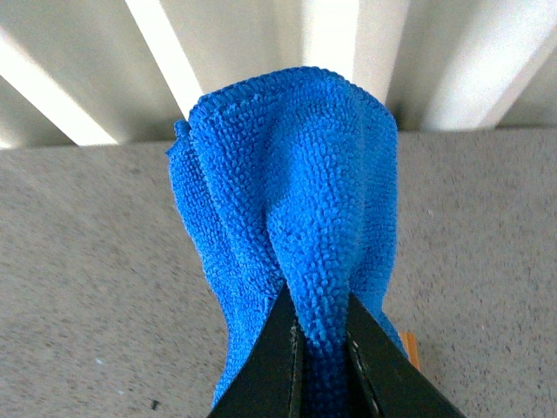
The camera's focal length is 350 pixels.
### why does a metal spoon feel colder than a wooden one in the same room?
metal conducts heat away from your hand faster than wood does, so it feels colder even at the same temperature.

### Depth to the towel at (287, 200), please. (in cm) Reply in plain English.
That's 8.7 centimeters.

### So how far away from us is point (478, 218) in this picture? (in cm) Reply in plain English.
34.0 centimeters from the camera.

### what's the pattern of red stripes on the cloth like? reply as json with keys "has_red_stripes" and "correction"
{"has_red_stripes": false, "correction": "the cloth is plain blue, with no red stripes"}

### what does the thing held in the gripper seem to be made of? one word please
fabric

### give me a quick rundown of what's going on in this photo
a dark gripper is pinching a bright blue cloth, which bunches up between its fingers and fans out above. behind it is a speckled grey-brown surface, with a pale ridged panel or curtain along the top. a bit of something orange-brown peeks out beside the cloth near the bottom.

